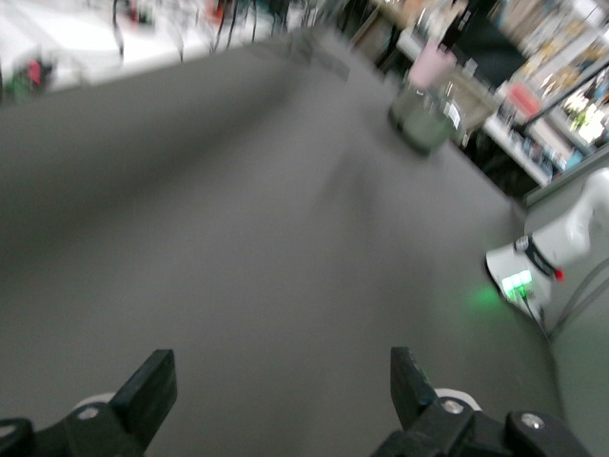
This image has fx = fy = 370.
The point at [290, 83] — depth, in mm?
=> Somewhere near 1006 mm.
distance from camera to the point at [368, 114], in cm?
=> The camera is 121.4 cm from the point at [368, 114].
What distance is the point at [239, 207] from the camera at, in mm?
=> 621 mm.
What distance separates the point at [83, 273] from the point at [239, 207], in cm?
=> About 26.4 cm apart.
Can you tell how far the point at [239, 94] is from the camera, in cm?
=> Somewhere near 82.1 cm.
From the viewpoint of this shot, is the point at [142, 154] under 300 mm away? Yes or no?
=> no
